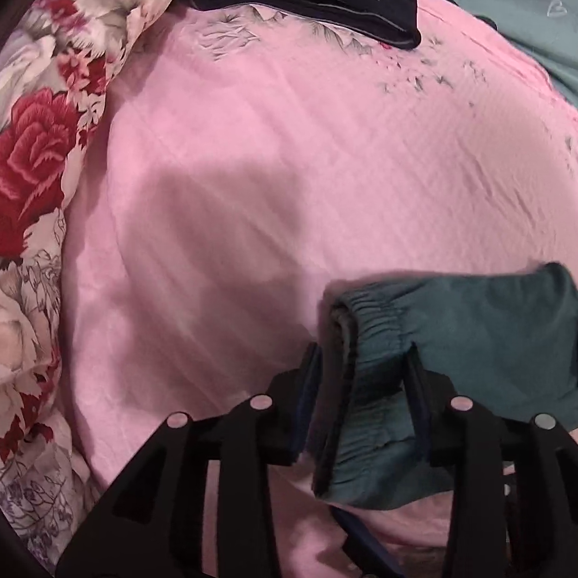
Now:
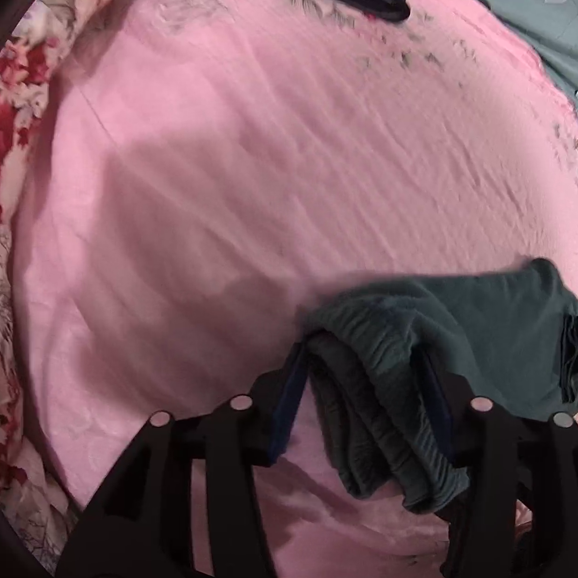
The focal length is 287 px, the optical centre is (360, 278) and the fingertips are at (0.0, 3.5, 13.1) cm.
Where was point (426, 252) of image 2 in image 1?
[443, 255]
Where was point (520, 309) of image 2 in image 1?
[534, 310]
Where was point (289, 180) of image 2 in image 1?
[321, 188]
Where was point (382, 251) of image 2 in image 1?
[404, 251]
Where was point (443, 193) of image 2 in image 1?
[458, 203]
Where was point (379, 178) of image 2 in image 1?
[399, 189]
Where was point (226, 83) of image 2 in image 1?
[264, 105]
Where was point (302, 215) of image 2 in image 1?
[334, 218]
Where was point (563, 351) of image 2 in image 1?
out of view
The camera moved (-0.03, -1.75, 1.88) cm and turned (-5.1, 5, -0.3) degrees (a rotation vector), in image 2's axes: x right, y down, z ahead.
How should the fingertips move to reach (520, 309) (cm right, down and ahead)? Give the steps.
Match in image 1: (534, 310)
Lens distortion: significant, but it mostly cancels in the depth
With the camera's turn undone = (534, 310) rotated by (5.1, -5, 0.3) degrees = (500, 284)
Shift in y = 284 - 309 = -25 px
Pixels from centre = 284 - 278 = 6 px
Depth = (focal length * move down - pixels from centre * move ahead) / shift = (287 * (-1.75) - 6 * 1.88) / (-25) = (-502.25 - 11.28) / (-25) = -513.53 / (-25) = 20.5 cm
Right of the camera ≈ 12.9 cm
Down from the camera ≈ 2.6 cm
Offset = (right, down, depth) - fingertips = (12.9, 2.6, 20.5) - (0.0, 3.5, 13.1) = (12.9, -0.9, 7.4) cm
Is that point where the fingertips would close? no
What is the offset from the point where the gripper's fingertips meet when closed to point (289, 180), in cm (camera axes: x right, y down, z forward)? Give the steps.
Match in image 1: (321, 188)
Lens distortion: too large to triangulate
Depth ≈ 13.3 cm
Right of the camera ≈ -3.5 cm
Down from the camera ≈ -4.8 cm
Offset = (right, down, depth) - fingertips = (-3.5, -4.8, 13.3) - (0.0, 3.5, 13.1) = (-3.5, -8.3, 0.2) cm
Is that point where the fingertips would close? no
